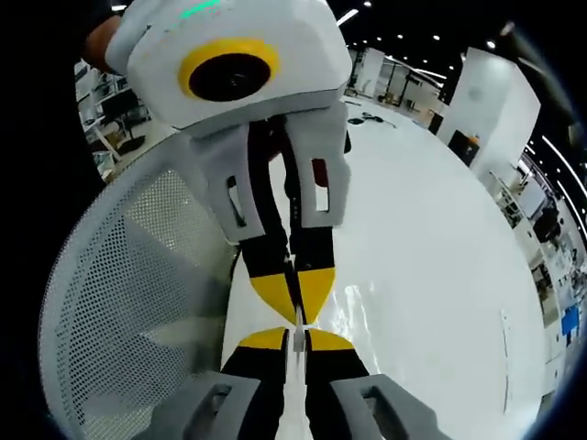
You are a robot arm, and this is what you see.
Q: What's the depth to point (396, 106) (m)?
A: ~4.349 m
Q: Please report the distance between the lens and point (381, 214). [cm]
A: ~35.5 cm
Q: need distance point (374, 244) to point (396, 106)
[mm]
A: ~6439 mm
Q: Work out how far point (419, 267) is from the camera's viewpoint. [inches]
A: ~11.4 in
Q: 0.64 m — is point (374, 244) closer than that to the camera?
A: Yes
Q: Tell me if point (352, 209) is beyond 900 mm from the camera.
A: No
